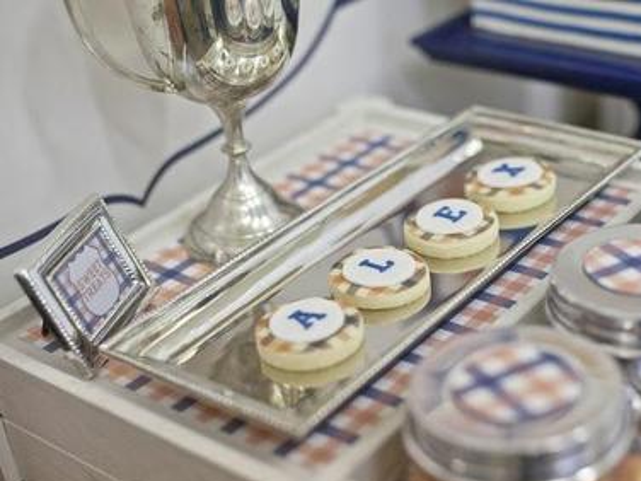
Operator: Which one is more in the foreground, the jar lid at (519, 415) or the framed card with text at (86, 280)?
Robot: The jar lid.
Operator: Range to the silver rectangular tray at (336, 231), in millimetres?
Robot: 946 mm.
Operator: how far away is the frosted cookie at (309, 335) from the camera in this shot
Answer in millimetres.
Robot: 828 mm.
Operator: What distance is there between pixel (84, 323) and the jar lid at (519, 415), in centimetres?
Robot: 23.6 cm.
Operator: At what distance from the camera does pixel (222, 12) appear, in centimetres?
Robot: 87.0 cm.
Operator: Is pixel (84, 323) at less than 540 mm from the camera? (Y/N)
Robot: N.
